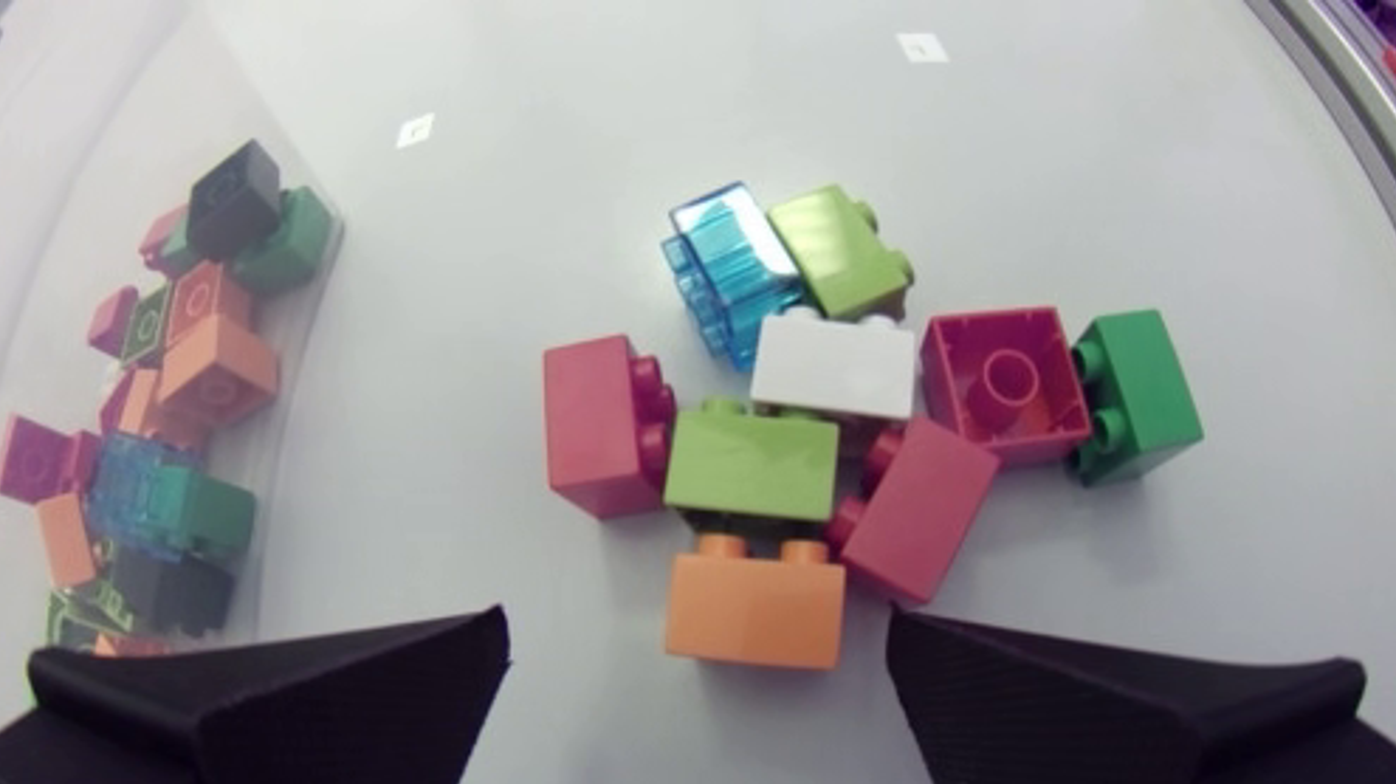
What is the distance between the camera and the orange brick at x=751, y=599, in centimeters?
The depth is 11.3 cm.
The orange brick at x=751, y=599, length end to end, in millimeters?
Probably 31 mm.
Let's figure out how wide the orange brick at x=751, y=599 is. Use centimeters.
The orange brick at x=751, y=599: about 1.9 cm.
